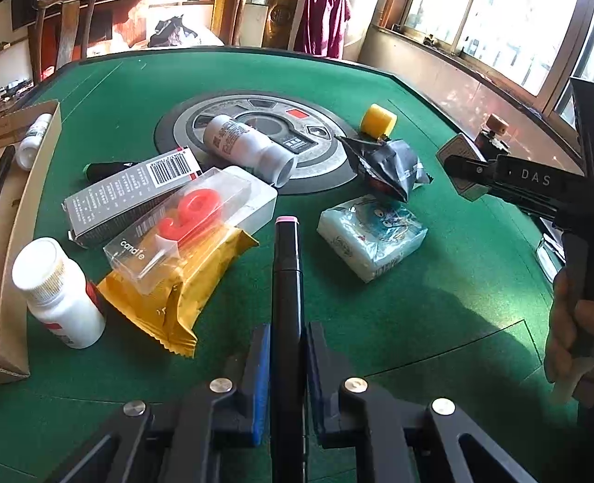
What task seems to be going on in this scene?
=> Hand-held grippers are being used to pick up and sort small items on a table.
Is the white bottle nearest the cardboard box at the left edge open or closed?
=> Closed
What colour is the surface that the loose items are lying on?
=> Green
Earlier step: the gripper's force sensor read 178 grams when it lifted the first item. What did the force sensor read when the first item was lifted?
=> 178 grams
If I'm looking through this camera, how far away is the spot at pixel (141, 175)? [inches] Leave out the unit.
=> 6.2
